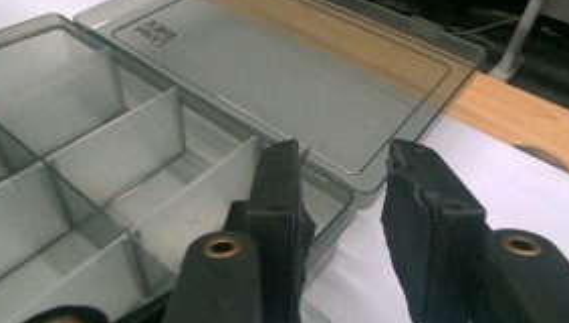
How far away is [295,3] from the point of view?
32.7 cm

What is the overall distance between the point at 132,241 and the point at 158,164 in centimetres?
7.7

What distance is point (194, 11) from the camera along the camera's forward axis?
29.9 centimetres

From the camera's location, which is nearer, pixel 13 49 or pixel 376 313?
pixel 376 313

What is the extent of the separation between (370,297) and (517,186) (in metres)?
0.110

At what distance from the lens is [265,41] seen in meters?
0.294

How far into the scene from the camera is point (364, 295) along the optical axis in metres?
0.182

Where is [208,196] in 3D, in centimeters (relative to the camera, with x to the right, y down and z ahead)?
(-2.9, 1.3, 17.1)

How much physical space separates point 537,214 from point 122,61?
0.729ft

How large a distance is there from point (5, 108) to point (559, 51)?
194.8 centimetres

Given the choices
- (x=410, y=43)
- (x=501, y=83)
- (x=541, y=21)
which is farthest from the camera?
(x=541, y=21)

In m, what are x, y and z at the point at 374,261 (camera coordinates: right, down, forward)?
(0.040, 0.044, 0.194)

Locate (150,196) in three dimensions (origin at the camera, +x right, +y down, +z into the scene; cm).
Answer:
(-6.2, 1.6, 20.9)

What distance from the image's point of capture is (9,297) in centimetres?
17.1

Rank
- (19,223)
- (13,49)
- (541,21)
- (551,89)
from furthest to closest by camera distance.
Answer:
1. (541,21)
2. (551,89)
3. (13,49)
4. (19,223)

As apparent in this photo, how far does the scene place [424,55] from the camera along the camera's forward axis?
29.4cm

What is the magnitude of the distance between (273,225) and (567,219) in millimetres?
205

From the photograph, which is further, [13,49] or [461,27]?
[461,27]

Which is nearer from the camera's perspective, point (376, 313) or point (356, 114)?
point (376, 313)

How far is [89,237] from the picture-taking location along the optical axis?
0.186 meters

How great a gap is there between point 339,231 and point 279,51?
0.531 ft

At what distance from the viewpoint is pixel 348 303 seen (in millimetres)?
179

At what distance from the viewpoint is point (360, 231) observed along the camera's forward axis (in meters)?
0.204
